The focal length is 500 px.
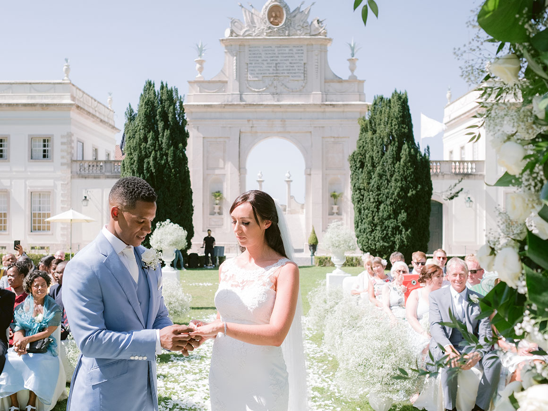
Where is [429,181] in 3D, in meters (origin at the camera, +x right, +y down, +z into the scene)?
(6.90, -1.06, 22.11)

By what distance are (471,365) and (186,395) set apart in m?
3.42

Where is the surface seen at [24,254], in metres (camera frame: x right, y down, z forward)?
(-4.24, 0.83, 8.48)

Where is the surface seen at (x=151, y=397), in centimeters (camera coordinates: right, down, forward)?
(-70, 110, 285)

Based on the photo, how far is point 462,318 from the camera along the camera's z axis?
5184 millimetres

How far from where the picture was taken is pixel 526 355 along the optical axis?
5.25 m

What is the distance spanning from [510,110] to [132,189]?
2.12 meters

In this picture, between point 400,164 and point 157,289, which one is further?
point 400,164

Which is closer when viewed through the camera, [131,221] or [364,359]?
[131,221]

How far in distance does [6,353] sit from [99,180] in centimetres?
2491

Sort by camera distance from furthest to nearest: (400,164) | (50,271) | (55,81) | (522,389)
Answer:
1. (55,81)
2. (400,164)
3. (50,271)
4. (522,389)

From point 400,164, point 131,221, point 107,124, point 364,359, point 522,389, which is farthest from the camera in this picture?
point 107,124

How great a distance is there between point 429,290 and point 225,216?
22433 mm

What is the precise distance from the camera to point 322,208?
28.6m

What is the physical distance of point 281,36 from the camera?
28312 millimetres

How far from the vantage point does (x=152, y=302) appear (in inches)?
116

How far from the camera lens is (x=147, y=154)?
23844 millimetres

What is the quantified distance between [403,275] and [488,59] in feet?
23.5

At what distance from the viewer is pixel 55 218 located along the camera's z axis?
17.8 meters

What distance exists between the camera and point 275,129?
28359mm

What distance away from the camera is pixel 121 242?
2.82m

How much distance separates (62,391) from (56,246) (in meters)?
24.3

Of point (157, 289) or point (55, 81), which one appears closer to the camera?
point (157, 289)
